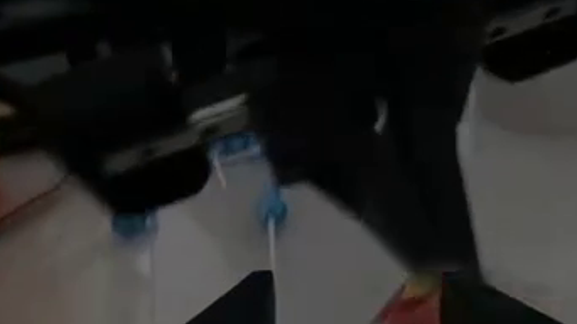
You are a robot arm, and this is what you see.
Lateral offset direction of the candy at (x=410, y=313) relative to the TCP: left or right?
Right.

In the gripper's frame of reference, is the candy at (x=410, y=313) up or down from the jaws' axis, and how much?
Down by 10.3 centimetres.

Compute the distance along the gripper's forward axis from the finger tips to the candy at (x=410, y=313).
15.7 centimetres.

